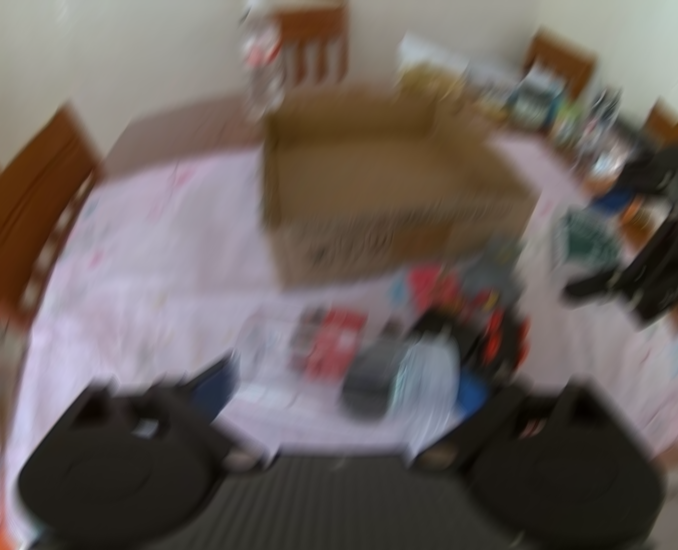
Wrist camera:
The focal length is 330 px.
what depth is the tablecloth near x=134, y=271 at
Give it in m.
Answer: Looks like 0.308m.
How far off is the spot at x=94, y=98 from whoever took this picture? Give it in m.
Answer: 0.961m, roughly.
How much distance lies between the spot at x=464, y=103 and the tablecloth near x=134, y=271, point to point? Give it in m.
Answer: Approximately 0.647m.
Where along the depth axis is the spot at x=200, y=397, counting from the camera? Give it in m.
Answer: Somewhere near 0.102m.
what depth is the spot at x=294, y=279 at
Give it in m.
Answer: I'd say 0.283m.
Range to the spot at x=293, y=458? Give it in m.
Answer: Approximately 0.059m.
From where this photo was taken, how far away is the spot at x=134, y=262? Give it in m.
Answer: About 0.316m.
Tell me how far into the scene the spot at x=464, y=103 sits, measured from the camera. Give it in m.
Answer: 0.580m or so.
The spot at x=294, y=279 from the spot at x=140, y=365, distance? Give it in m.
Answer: Best guess: 0.158m.
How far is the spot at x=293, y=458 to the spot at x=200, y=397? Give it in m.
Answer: My estimate is 0.058m.
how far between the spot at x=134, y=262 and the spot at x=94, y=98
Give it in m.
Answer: They're about 1.262m apart.
